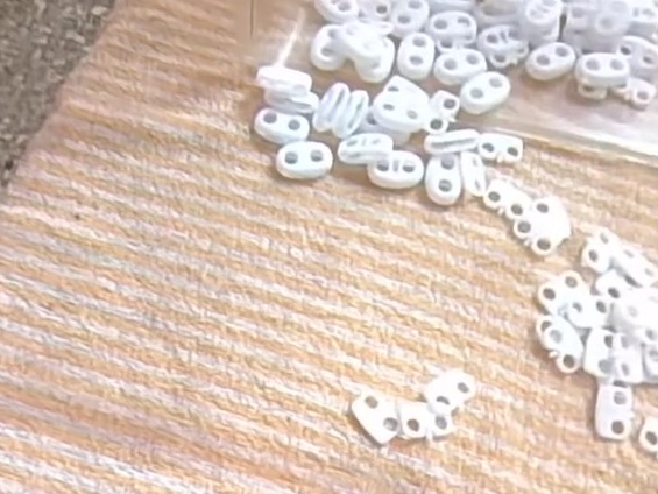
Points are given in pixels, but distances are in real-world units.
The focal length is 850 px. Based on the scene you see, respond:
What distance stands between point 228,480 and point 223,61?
0.17m

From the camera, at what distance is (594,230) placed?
0.34 meters

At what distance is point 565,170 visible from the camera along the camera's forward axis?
13.80 inches

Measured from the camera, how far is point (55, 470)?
0.29 m

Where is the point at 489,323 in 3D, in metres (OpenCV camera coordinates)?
(0.061, 0.029, 0.321)

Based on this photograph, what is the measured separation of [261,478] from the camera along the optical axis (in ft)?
0.96

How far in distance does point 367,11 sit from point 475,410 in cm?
17.7

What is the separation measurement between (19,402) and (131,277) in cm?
5.9

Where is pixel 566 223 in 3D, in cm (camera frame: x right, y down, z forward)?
(9.4, -0.9, 33.6)

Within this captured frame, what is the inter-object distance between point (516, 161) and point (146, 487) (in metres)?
0.19

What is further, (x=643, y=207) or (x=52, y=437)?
(x=643, y=207)

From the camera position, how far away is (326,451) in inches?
11.76

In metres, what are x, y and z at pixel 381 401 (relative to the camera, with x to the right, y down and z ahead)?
(0.019, 0.056, 0.306)

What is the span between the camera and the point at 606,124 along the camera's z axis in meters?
0.36

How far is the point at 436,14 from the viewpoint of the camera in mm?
367

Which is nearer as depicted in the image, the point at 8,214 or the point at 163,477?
the point at 163,477

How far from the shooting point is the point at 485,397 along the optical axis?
30.7 centimetres

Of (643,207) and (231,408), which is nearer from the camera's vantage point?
(231,408)

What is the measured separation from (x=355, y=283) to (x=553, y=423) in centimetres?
8.9

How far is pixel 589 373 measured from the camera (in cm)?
31.1

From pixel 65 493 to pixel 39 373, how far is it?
45 mm
